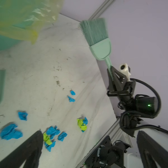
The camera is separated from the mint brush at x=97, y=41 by 0.279 metres.
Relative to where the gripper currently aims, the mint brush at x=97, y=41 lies 0.023 metres to the right and 0.066 metres up.
